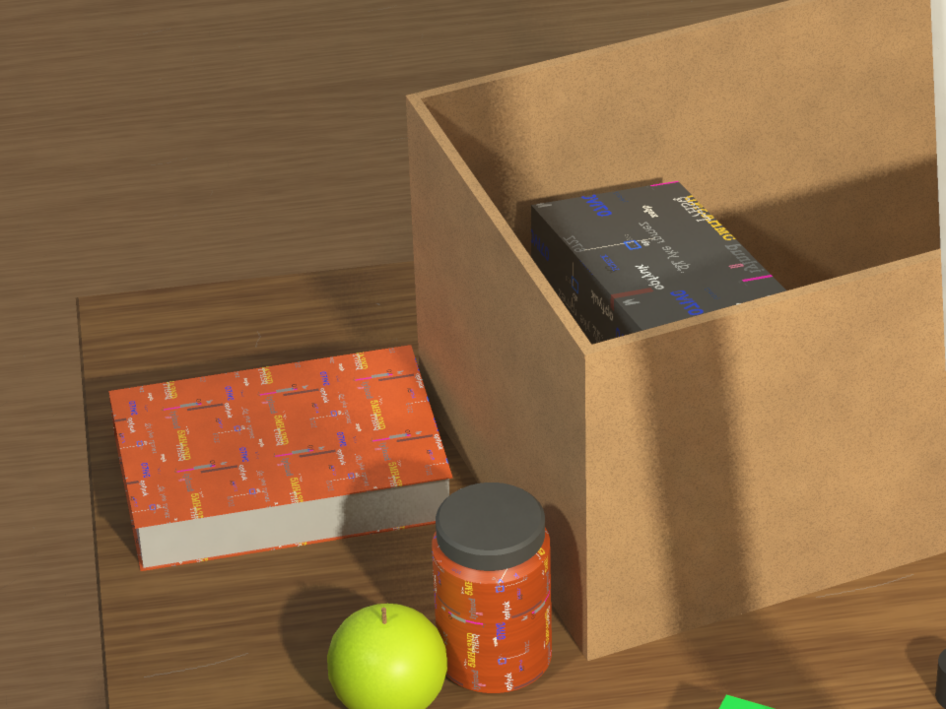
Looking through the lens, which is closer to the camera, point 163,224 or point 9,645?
point 9,645

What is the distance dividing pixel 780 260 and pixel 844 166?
0.240ft

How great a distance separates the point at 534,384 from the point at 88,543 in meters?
1.121

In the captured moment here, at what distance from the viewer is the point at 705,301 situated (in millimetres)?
1794

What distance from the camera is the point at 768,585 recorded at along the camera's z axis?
182.3 cm

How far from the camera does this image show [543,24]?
343.1 cm

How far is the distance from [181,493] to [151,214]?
134.0cm

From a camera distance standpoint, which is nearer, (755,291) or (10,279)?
(755,291)

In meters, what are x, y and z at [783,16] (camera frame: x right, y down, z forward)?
(0.185, -0.201, 1.918)

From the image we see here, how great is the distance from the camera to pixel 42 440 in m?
2.919

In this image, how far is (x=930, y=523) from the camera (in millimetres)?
1845

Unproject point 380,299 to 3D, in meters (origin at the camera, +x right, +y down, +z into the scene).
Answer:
(-0.059, -0.035, 2.064)

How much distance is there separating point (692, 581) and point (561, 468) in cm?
10.7

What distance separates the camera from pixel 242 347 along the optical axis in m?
2.031

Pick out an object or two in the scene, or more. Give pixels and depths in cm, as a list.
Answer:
- book [279,457]: 189.4 cm

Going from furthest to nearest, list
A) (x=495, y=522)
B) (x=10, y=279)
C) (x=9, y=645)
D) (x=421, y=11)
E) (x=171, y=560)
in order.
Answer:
(x=421, y=11) > (x=10, y=279) > (x=9, y=645) > (x=171, y=560) > (x=495, y=522)

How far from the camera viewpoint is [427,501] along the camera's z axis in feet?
6.187

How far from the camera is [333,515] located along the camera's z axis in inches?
73.91
